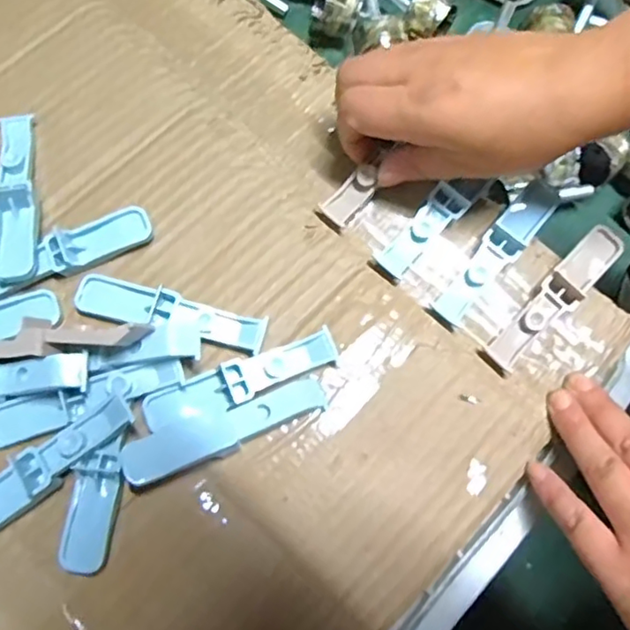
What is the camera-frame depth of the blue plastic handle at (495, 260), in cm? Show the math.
Edges: (549, 185), (443, 320)
Real size across the view ≈ 9.3 cm
Size in the image = √((549 − 443)² + (320 − 185)²) = 172 px
Focal length ≈ 590 px
Depth = focal length × real size / size in the image = 590 × 9.3 / 172 = 31.9 cm
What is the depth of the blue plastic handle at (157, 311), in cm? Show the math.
Edges: (76, 291), (265, 334)
Real size across the view ≈ 10.0 cm
Size in the image = √((265 − 76)² + (334 − 291)²) = 194 px
Depth = focal length × real size / size in the image = 590 × 10.0 / 194 = 30.4 cm
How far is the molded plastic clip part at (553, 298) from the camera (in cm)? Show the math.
Edges: (616, 234), (492, 362)
Real size across the view ≈ 9.6 cm
Size in the image = √((616 − 492)² + (362 − 234)²) = 178 px
Depth = focal length × real size / size in the image = 590 × 9.6 / 178 = 31.8 cm
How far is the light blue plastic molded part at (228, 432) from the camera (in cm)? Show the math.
Edges: (121, 465), (321, 386)
Real size across the view ≈ 10.5 cm
Size in the image = √((321 − 121)² + (465 − 386)²) = 215 px
Depth = focal length × real size / size in the image = 590 × 10.5 / 215 = 28.8 cm
